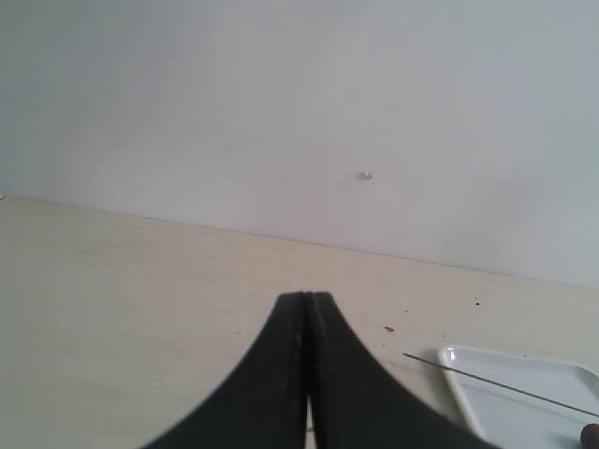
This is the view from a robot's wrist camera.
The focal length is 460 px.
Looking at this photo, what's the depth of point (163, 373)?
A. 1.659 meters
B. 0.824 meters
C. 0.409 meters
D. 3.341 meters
C
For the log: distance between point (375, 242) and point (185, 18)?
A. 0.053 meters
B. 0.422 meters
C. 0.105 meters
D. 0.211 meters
B
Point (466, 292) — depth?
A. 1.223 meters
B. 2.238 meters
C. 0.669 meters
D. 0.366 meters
C
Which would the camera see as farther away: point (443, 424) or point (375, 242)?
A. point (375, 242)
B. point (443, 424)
A
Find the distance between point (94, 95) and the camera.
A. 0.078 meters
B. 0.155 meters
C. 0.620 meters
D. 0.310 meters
C
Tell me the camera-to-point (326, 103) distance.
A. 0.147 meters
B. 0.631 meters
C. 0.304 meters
B
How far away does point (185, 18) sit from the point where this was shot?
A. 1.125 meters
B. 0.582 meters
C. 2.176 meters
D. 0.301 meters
B
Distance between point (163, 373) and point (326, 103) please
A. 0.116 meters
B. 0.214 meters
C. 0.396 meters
C
